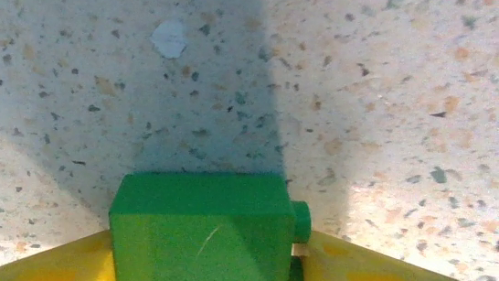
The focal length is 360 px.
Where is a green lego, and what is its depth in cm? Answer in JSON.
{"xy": [203, 241], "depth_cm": 7.4}
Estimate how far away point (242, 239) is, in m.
0.074
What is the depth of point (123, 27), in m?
0.076
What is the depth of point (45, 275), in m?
0.070
